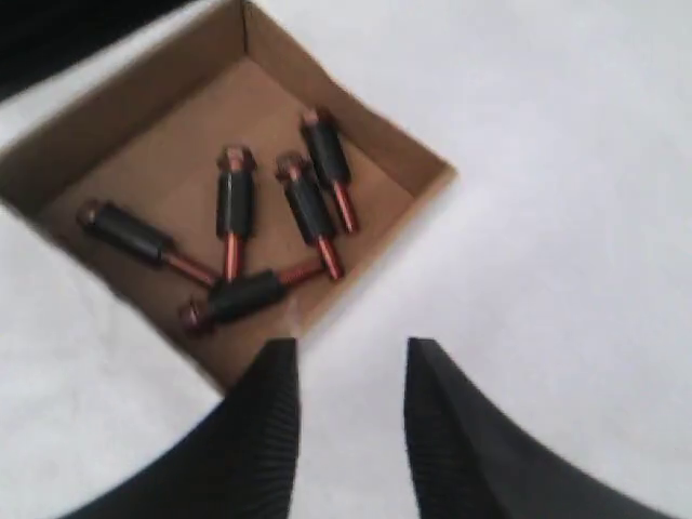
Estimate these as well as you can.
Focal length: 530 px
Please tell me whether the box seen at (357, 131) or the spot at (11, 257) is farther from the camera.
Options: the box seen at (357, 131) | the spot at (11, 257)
the box seen at (357, 131)
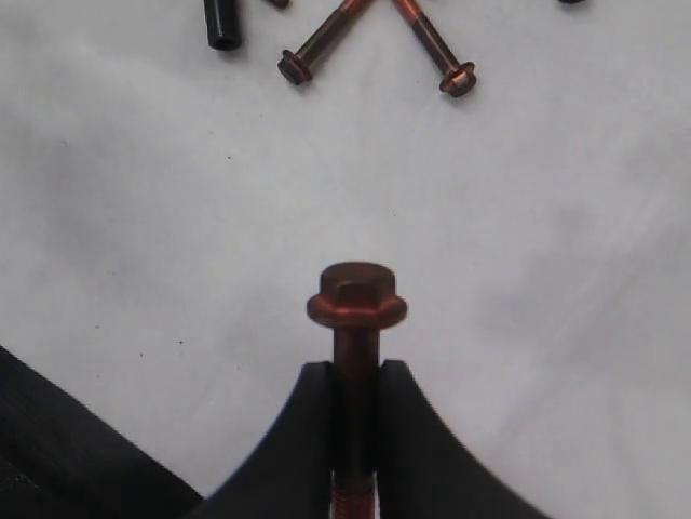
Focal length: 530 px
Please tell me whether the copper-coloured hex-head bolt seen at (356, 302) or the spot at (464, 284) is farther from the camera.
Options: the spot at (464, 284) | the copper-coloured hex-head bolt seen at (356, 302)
the spot at (464, 284)
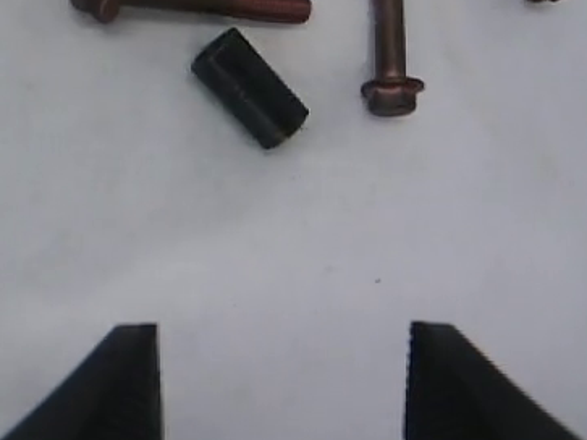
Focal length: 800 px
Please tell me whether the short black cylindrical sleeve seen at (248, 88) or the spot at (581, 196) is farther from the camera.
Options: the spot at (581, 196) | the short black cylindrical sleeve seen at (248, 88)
the spot at (581, 196)
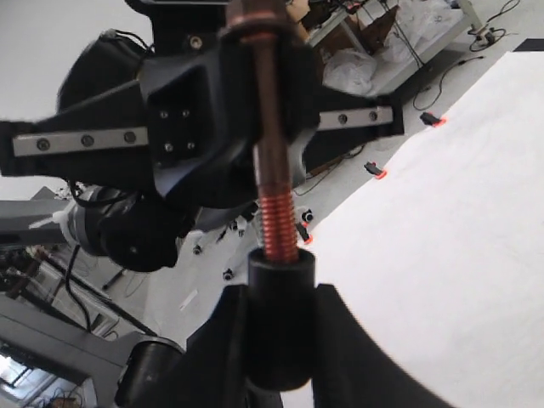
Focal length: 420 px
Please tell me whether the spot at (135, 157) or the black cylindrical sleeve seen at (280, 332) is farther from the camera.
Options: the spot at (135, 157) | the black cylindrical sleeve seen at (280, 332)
the spot at (135, 157)
